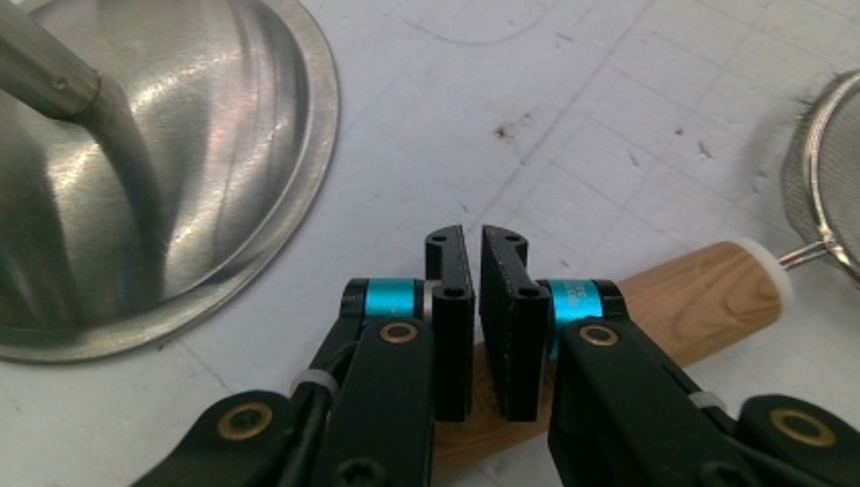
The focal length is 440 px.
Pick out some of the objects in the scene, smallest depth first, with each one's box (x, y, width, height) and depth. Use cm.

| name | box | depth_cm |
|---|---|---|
| mesh strainer | [779, 71, 81, 213] | 12.5 |
| round metal stand base | [0, 0, 339, 361] | 12.6 |

